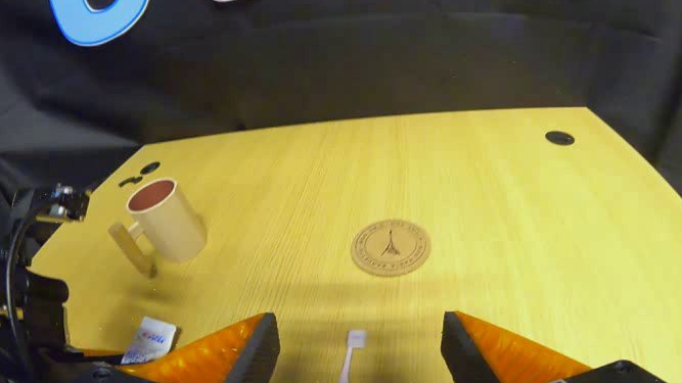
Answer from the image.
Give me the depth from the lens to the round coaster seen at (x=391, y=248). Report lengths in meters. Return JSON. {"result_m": 0.359}
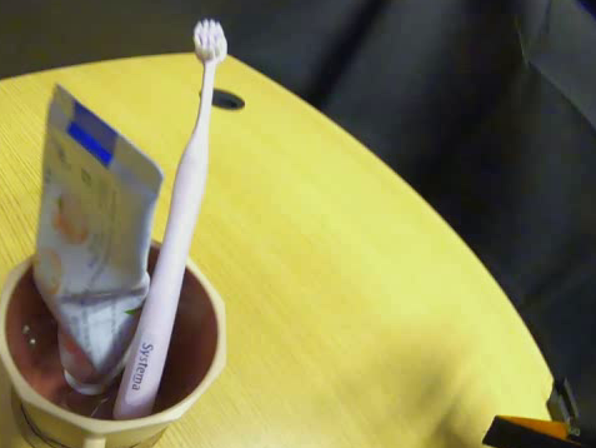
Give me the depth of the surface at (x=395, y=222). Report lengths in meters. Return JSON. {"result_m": 0.419}
